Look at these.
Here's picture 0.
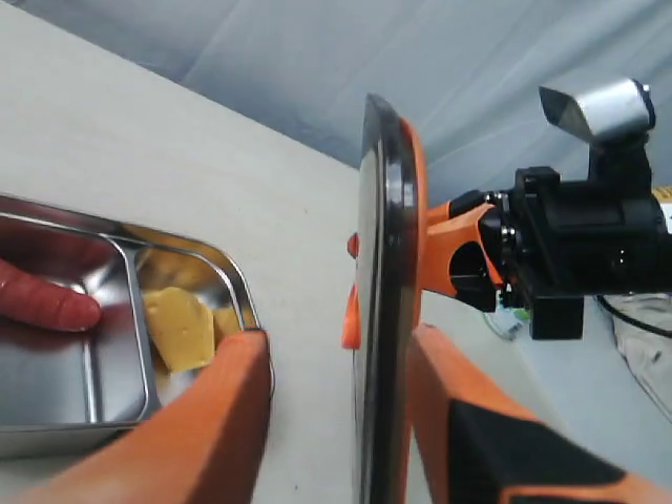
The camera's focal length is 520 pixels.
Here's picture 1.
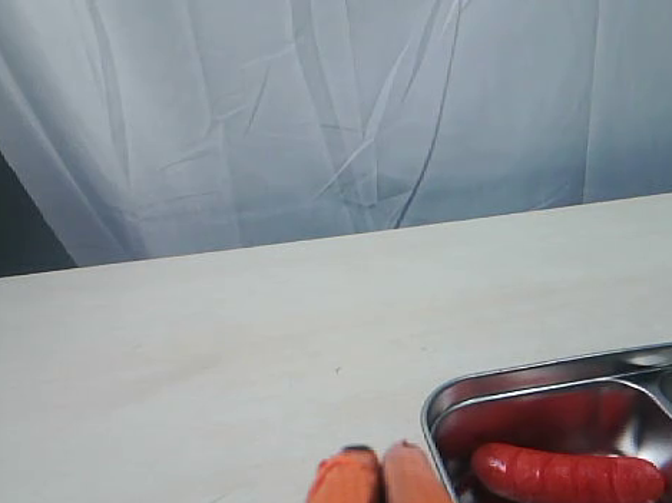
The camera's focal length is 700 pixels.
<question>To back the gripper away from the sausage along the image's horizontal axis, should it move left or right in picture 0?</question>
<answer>right</answer>
